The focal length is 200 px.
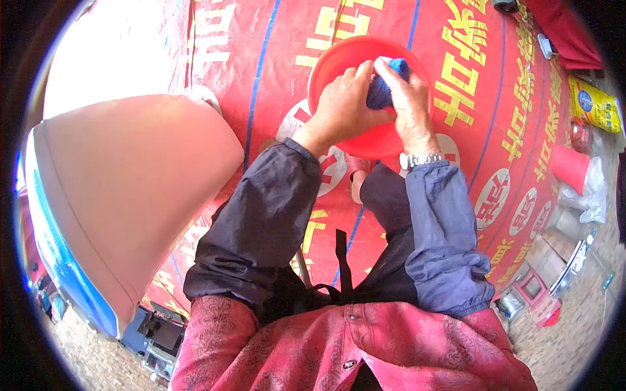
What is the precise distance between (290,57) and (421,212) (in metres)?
0.66

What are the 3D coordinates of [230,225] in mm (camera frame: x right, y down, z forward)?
(-105, 31, 202)

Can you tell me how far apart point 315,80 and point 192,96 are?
562mm

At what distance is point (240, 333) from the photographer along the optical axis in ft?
0.52

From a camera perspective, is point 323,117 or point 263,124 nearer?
point 323,117

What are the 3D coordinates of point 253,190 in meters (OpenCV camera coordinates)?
(-0.078, -0.007, 0.209)

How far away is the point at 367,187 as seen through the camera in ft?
2.06

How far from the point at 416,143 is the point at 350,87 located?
0.366 ft

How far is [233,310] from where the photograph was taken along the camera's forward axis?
175 mm

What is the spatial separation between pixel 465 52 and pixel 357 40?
0.63 meters

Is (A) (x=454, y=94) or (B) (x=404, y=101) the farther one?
(A) (x=454, y=94)

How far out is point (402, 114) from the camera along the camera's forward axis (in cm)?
23.5

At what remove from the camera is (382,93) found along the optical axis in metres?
0.25

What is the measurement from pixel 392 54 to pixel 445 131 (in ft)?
1.67

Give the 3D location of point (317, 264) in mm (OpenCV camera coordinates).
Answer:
(-45, 341, 987)

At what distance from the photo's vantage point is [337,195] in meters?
0.82

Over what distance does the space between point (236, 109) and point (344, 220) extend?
0.63 metres

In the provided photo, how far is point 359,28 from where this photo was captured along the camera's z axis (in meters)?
0.52

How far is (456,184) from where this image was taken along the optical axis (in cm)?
22.5

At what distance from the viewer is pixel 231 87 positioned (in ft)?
1.99
